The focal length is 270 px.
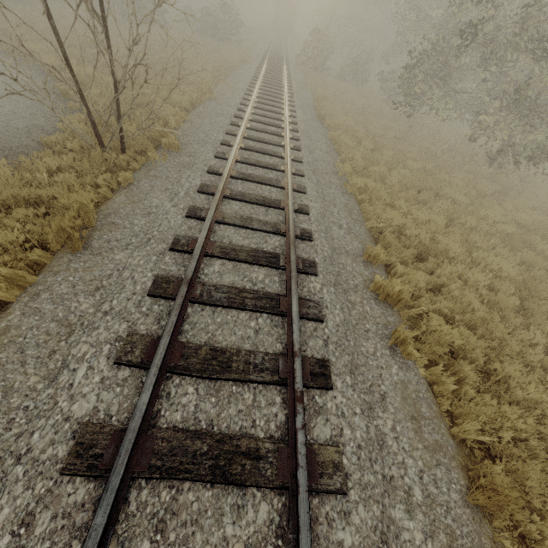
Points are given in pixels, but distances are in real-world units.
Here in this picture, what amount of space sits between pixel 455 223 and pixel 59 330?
9.60 m

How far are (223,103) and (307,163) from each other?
6.13 m

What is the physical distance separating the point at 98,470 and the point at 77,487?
0.59 feet

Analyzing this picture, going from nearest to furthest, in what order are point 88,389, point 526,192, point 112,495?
point 112,495 < point 88,389 < point 526,192

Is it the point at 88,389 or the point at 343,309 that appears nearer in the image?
the point at 88,389

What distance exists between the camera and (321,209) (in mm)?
6656

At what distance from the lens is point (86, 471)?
2281 millimetres

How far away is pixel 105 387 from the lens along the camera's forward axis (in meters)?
2.81

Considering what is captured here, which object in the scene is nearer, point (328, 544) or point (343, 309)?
point (328, 544)

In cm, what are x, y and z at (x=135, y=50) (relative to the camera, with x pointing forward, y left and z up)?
(1652, 834, 1344)

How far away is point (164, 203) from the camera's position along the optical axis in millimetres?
5594

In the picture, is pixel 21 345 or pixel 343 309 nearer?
pixel 21 345

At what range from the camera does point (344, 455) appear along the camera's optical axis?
284cm

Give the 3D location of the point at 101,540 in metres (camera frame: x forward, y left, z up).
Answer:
(1.94, 1.22, -1.89)

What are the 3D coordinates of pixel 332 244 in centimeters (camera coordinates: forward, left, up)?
(576, -123, 62)

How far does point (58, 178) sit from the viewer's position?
5812 millimetres

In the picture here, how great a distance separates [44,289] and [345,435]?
13.8ft

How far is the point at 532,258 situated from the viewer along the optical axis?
291 inches

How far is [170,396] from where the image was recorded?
2.88 m

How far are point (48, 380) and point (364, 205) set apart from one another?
7.77 meters

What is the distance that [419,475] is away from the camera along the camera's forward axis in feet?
9.80

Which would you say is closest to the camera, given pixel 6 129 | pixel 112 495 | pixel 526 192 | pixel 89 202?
pixel 112 495
